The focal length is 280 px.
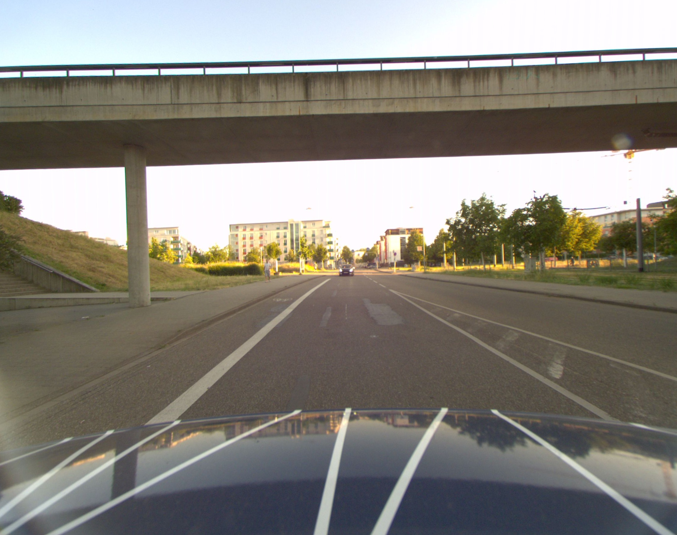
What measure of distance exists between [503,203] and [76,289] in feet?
105

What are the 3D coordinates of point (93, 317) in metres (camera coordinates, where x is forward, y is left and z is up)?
(9.02, 7.44, -1.54)

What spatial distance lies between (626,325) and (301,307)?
9.37 metres

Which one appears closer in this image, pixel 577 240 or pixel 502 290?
pixel 502 290

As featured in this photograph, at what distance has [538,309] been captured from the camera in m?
9.40

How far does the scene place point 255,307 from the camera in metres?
10.9

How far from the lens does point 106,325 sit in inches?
307

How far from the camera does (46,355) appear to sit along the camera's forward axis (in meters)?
5.43

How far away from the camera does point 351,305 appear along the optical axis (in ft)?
35.6

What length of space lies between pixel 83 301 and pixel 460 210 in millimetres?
27891

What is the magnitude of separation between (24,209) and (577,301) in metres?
34.4

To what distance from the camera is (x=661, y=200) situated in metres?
23.4

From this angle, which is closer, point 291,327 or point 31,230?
point 291,327

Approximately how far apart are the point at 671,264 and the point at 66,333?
4634cm

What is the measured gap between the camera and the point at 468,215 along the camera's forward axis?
2822cm

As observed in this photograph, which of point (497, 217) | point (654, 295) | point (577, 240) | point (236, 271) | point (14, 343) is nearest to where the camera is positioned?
point (14, 343)

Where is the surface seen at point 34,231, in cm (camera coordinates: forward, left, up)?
(1959, 1998, 235)

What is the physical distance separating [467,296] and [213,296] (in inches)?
461

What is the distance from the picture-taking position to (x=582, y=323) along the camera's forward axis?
23.1 ft

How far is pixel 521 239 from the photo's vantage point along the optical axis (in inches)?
785

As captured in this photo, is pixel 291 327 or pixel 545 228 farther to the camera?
pixel 545 228

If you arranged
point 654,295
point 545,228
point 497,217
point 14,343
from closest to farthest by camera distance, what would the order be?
point 14,343
point 654,295
point 545,228
point 497,217

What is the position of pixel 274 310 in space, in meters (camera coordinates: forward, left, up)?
(9.90, 2.17, -1.50)
